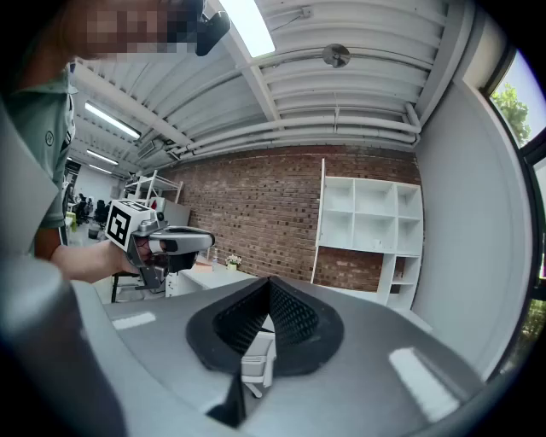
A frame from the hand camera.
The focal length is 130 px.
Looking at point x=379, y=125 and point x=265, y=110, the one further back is point x=265, y=110.
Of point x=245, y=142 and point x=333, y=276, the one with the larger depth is point x=245, y=142.
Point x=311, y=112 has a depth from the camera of 1.41 m.
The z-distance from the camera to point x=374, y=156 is 1.28 m.
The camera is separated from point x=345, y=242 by 1.21 m.
